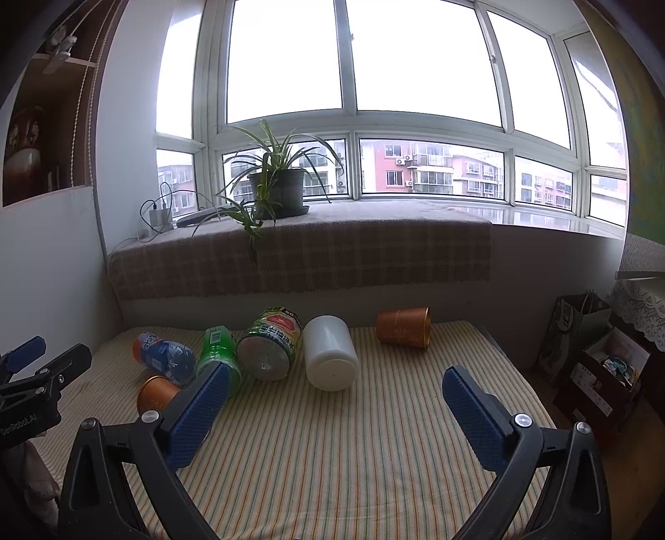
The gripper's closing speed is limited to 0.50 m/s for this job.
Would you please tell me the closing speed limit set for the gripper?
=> The gripper's closing speed limit is 0.50 m/s.
Seen from the camera, which is farther off, the surface at (139, 206) or the surface at (324, 199)?
=> The surface at (324, 199)
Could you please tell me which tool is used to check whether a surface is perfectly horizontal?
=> A spirit level
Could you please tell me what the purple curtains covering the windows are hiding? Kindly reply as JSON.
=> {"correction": "There are no purple curtains covering the windows; the panes are uncovered and buildings can be seen outside."}
Taking depth into account, what's the distance between the potted plant at (276, 192) and the white container at (330, 352)?
=> Roughly 420 millimeters
Say which is more distant from the camera: the potted plant at (276, 192) or the white container at (330, 352).
=> The potted plant
How far does the camera sit from the surface at (213, 233)?
=> Roughly 474 millimeters
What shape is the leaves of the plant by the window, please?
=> Long, narrow and arching
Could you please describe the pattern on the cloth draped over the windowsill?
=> The cloth on the windowsill has a checked pattern.
